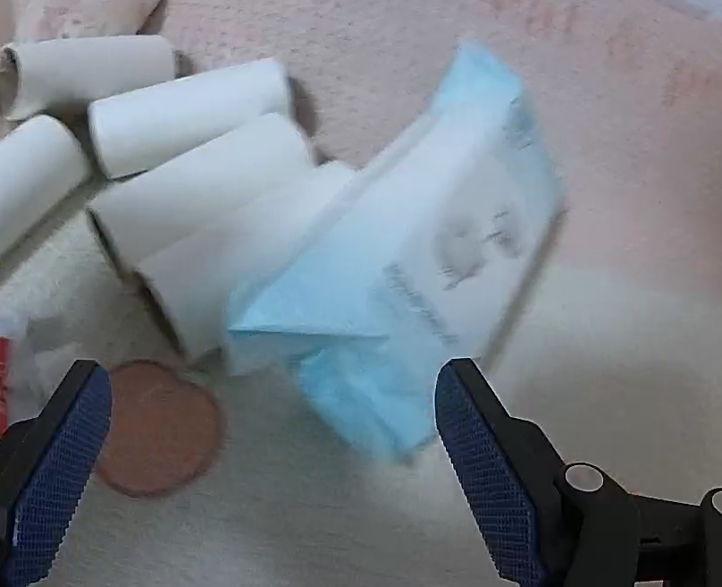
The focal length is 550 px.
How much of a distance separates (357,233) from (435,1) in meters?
0.159

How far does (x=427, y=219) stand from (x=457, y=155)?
3.2 cm

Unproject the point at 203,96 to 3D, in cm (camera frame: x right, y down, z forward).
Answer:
(-6.2, -7.9, 20.4)

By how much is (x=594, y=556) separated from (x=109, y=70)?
9.14 inches

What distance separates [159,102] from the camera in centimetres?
19.7

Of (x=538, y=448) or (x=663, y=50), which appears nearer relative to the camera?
(x=538, y=448)

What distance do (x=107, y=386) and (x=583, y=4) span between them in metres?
0.273

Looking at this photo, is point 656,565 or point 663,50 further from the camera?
point 663,50

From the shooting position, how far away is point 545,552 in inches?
2.92

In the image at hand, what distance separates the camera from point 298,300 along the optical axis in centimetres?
15.7

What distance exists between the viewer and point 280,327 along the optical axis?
0.501 ft

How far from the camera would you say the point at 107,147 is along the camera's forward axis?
0.614 feet

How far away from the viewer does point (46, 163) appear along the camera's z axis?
0.173 meters

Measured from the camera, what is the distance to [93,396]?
0.320ft

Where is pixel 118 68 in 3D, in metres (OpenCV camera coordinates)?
(-0.102, -0.095, 0.203)

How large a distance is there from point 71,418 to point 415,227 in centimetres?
12.0

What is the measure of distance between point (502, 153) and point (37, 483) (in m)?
0.185

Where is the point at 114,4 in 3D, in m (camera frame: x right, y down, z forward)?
(-0.131, -0.156, 0.247)

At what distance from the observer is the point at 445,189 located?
18.4 cm

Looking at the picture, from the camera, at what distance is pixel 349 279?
16.2 centimetres
